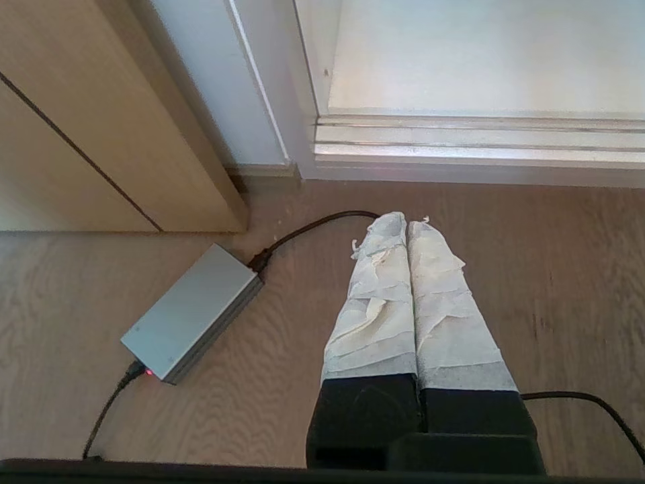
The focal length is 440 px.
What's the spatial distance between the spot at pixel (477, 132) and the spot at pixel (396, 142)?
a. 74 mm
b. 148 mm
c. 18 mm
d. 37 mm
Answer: b
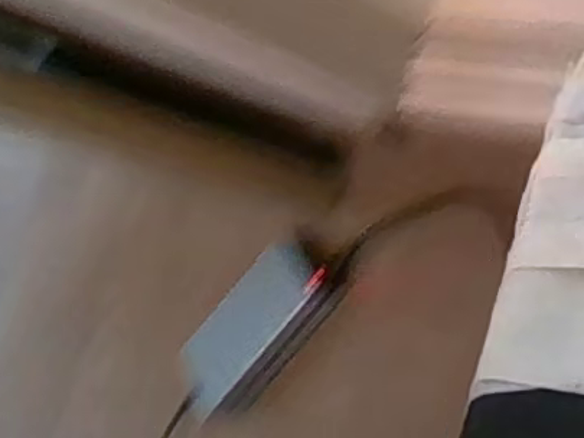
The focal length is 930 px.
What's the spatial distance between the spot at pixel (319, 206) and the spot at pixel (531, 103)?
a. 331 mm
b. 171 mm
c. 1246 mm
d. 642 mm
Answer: a
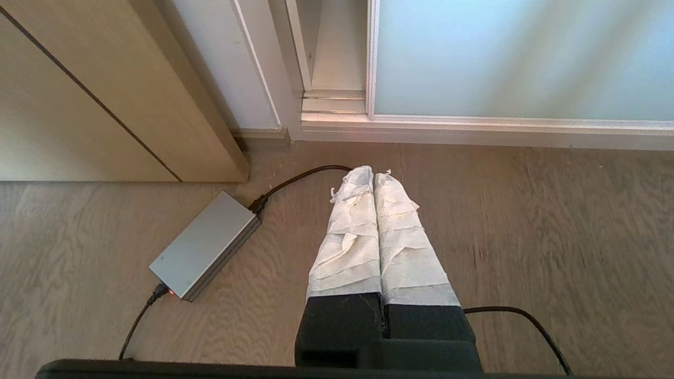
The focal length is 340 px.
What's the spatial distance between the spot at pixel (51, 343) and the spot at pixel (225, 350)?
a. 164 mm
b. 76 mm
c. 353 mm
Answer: c
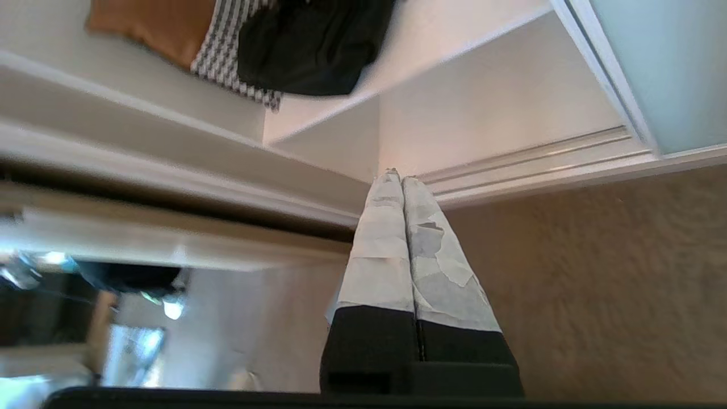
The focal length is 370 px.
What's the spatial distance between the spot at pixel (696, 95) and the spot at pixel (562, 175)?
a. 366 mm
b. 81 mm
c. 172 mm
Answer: a
